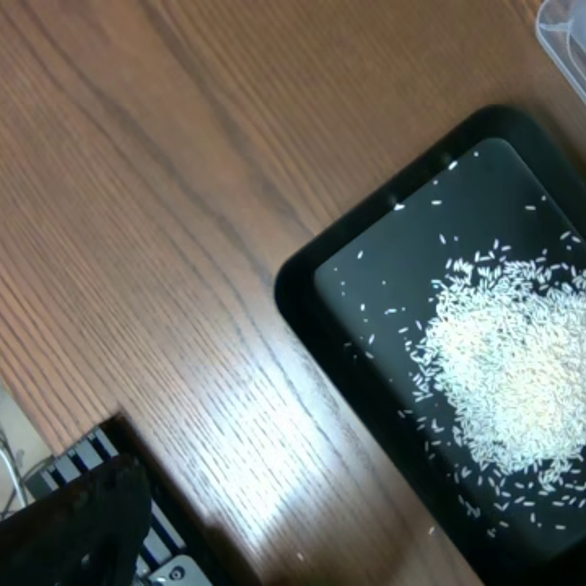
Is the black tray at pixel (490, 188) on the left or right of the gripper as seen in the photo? right
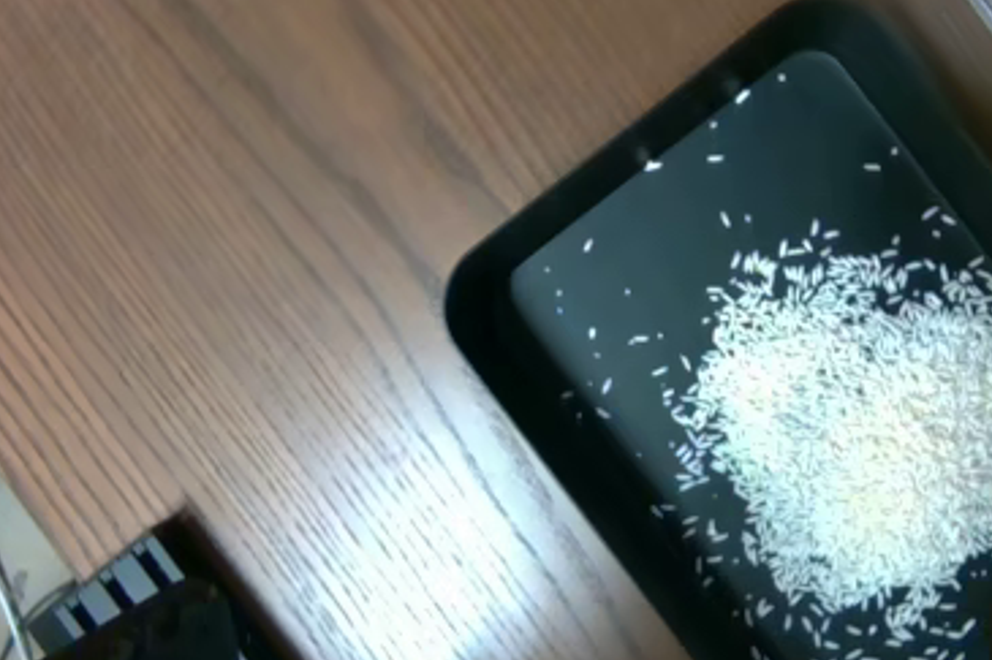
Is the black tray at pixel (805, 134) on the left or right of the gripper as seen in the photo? right
